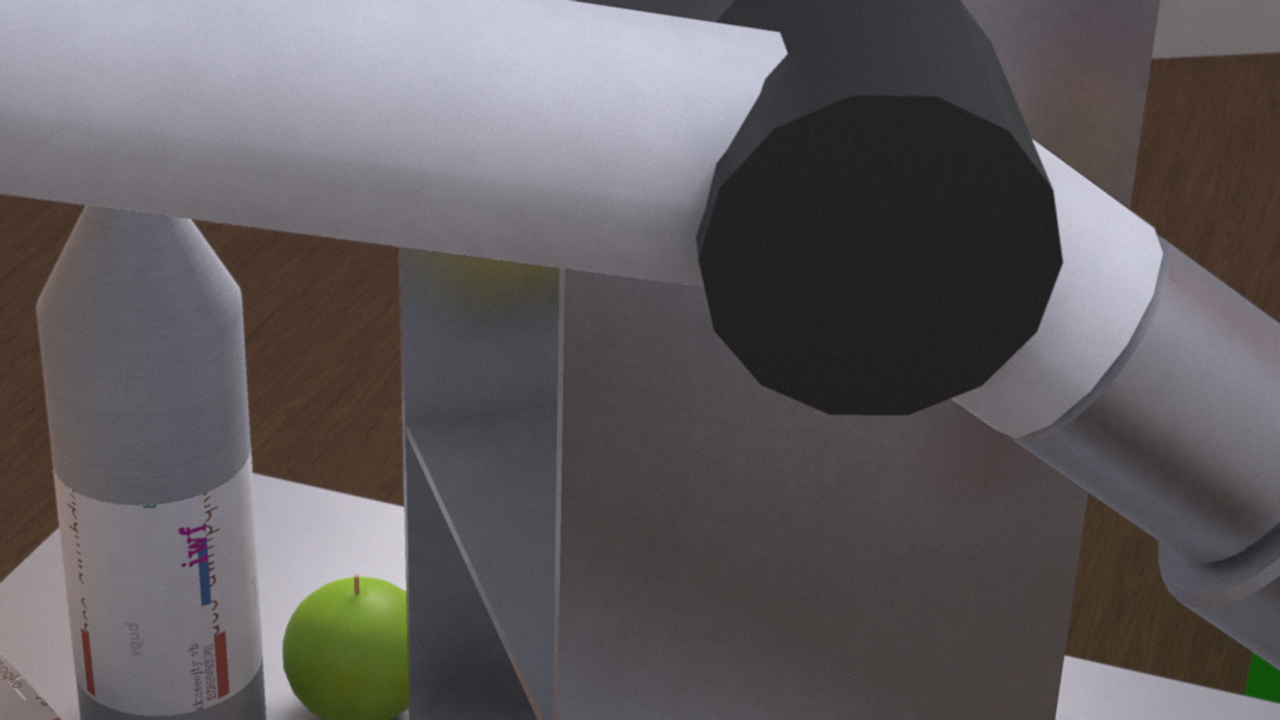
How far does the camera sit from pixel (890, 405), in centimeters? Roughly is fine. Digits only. 57
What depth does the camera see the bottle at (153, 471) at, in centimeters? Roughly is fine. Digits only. 102
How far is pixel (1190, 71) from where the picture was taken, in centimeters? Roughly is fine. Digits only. 398
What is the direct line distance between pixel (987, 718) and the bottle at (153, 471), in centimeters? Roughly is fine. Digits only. 39
